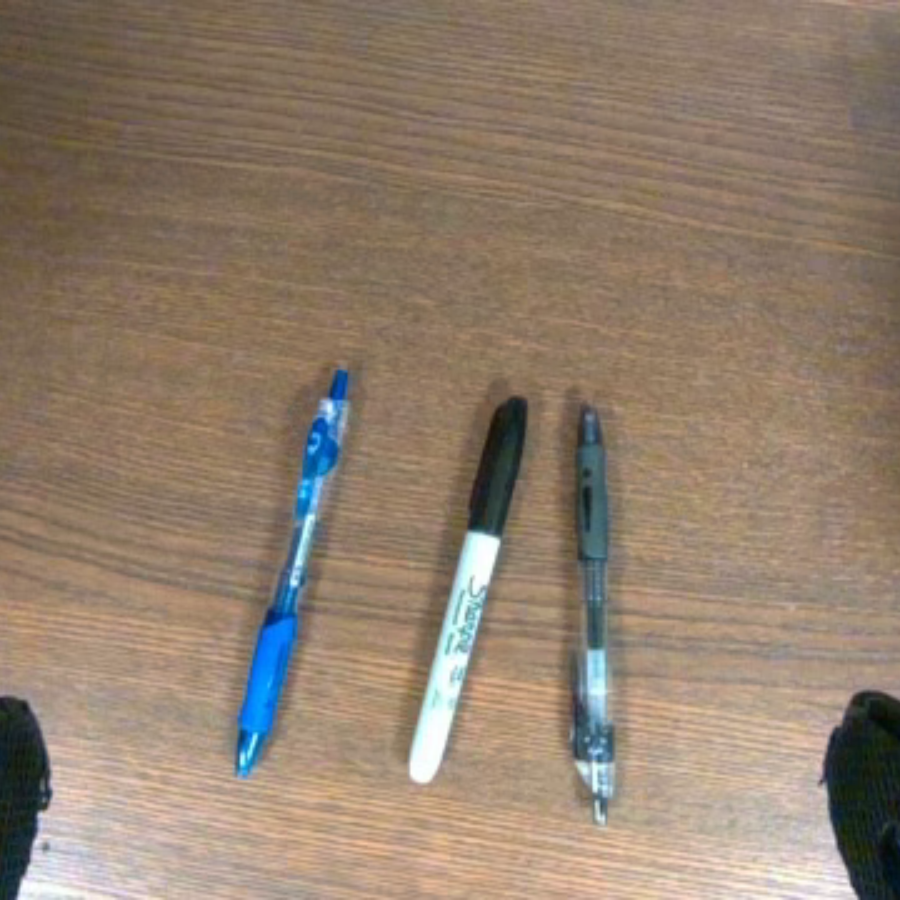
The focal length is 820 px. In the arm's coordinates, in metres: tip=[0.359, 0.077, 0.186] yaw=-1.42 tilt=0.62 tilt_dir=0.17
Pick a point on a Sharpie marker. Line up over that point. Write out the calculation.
Sharpie marker: pixel (506, 438)
Where the gripper would land: (454, 641)
Offset right in the picture ≈ 0.018 m
Offset up in the picture ≈ 0.070 m
Picture right, in the arm's axes = (cos(yaw), sin(yaw)) = (cos(-1.42), sin(-1.42)) = (0.150, -0.989)
Picture up, in the arm's axes = (-sin(yaw), cos(yaw)) = (0.989, 0.150)
Move = offset right × picture right + offset up × picture up = 0.018 × (0.150, -0.989) + 0.070 × (0.989, 0.150) = (0.072, -0.007) m
Target = tip + move = (0.359, 0.077) + (0.072, -0.007) = (0.431, 0.070) m
Distance to move = √(0.072² + (-0.007)²) = 0.072 m
Lined up before moving (within 0.02 m)? 0.072 ≥ 0.02, so no
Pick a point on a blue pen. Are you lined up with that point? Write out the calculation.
Blue pen: pixel (278, 636)
Where the gripper would land: (454, 641)
Offset right in the picture ≈ -0.061 m
Offset up in the picture ≈ 0.001 m
Picture right, in the arm's axes = (cos(yaw), sin(yaw)) = (cos(-1.42), sin(-1.42)) = (0.150, -0.989)
Picture up, in the arm's axes = (-sin(yaw), cos(yaw)) = (0.989, 0.150)
Move = offset right × picture right + offset up × picture up = -0.061 × (0.150, -0.989) + 0.001 × (0.989, 0.150) = (-0.008, 0.060) m
Target = tip + move = (0.359, 0.077) + (-0.008, 0.060) = (0.351, 0.137) m
Distance to move = √((-0.008)² + 0.060²) = 0.061 m
Lined up (within 0.02 m)? 0.061 ≥ 0.02, so no
